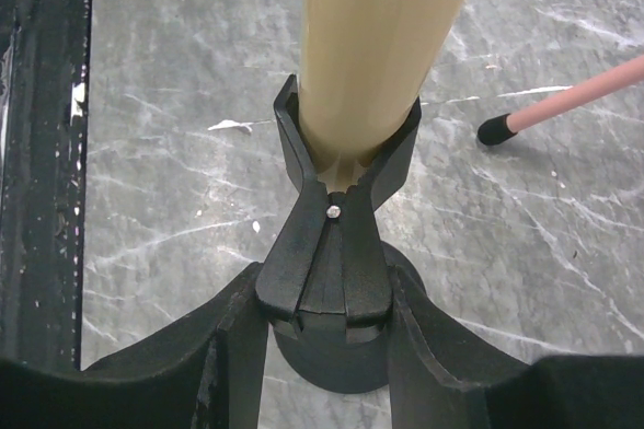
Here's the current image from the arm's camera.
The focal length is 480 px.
In gripper-forward terms, how far away is the round-based stand located at (338,364) from the tips? Report lengths in centimetres. -> 5.0 centimeters
